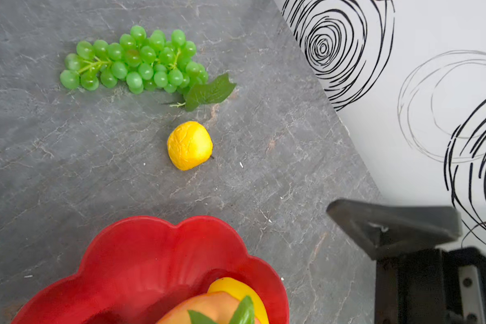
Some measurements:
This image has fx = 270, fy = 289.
The lemon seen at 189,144 won't move. To reach it, does the bowl seen at 152,263 go up or down in the image?
1: down
2: up
2
With the gripper camera fixed, should the bowl seen at 152,263 be shifted right or left to centre it horizontally?
1: right
2: left
1
Estimate the width of the lemon: is it above 10 centimeters?
1: Yes
2: No
2
